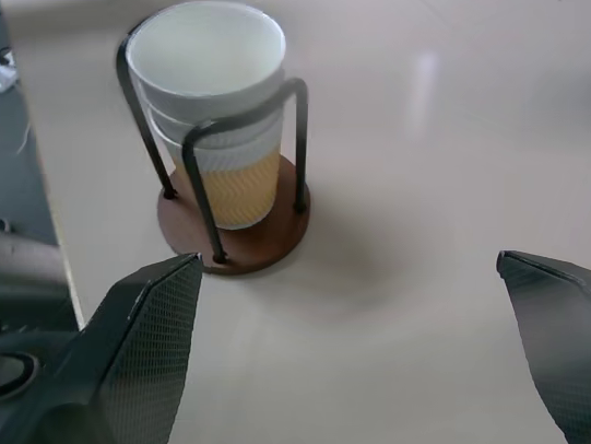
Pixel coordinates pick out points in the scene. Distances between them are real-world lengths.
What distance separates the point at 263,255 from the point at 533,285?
203mm

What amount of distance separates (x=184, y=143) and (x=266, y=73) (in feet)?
0.156

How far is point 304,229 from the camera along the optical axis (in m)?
0.291

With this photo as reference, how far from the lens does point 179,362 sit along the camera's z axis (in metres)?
0.087

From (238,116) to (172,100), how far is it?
29 millimetres

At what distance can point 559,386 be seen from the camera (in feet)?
0.249

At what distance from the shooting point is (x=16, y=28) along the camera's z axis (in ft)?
1.382

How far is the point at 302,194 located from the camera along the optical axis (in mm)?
285

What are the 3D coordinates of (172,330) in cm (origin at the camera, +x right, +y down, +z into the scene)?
(-2.3, 2.1, 8.3)

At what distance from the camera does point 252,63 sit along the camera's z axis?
196 millimetres

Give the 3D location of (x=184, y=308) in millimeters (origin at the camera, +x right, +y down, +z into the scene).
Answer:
(-23, 18, 91)

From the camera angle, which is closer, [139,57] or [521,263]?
[521,263]

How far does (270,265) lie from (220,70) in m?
0.129

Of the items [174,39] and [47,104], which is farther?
[47,104]

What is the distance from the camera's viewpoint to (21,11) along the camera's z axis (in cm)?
43.5

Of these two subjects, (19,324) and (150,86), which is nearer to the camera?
(150,86)

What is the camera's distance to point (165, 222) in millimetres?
292

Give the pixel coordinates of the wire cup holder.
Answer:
(235, 244)
